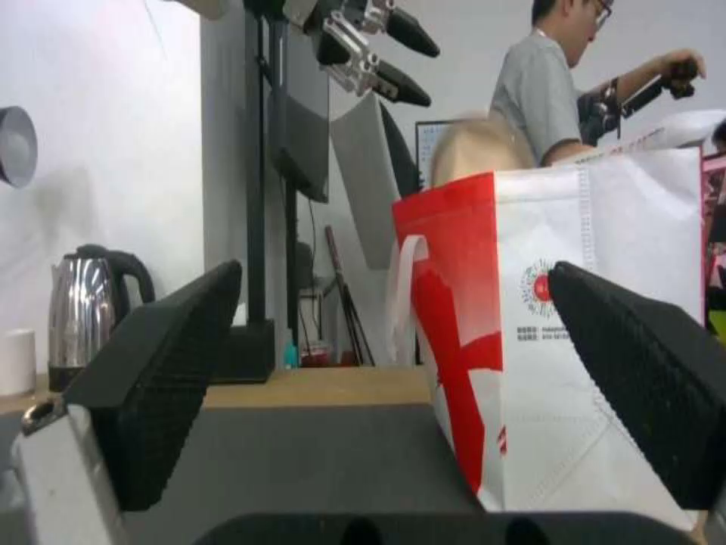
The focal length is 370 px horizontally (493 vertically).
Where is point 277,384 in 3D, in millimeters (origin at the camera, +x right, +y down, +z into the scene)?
(-204, 183, 810)

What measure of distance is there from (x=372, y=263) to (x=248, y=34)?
1.288 meters

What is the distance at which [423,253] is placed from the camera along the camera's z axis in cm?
43.0

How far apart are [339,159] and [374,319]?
1.300m

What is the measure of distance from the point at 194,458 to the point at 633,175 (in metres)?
0.591

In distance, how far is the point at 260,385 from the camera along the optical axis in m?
0.800

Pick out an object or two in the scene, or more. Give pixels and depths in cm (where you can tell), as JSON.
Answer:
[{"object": "dish", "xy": [479, 146]}, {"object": "kettle", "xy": [87, 304], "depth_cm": 76.7}]

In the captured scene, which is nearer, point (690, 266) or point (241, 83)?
point (690, 266)

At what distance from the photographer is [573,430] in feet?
1.177

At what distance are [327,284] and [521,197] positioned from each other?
92.05 inches

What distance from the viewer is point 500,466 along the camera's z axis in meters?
0.370

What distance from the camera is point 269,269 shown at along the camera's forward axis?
1294mm

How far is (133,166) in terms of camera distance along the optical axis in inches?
34.88

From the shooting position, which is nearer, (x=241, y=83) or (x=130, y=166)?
(x=130, y=166)

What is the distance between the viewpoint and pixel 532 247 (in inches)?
14.56

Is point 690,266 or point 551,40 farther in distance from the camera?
point 551,40

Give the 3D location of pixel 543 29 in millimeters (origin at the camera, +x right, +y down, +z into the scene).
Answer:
(541, -569, 1117)

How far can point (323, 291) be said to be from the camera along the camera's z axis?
2.521m
